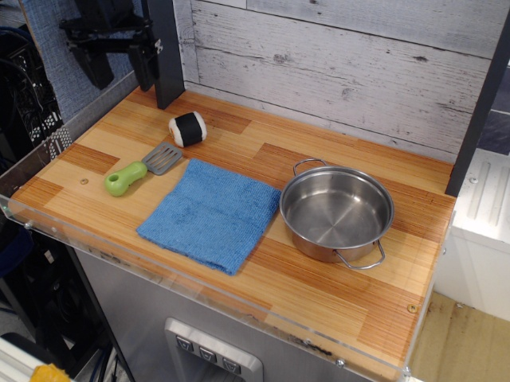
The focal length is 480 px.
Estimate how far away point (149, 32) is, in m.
0.43
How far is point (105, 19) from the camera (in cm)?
43.0
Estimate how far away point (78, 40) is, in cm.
46.4
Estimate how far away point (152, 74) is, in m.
0.48
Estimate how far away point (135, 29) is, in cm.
43.1
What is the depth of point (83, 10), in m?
0.43
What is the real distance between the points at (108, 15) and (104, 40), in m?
0.04
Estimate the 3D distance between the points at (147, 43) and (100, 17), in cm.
4.5
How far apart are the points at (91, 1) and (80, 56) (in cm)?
6.4
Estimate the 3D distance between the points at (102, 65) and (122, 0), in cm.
7.3
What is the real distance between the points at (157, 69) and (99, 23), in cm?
6.9
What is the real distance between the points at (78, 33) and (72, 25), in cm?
1.2
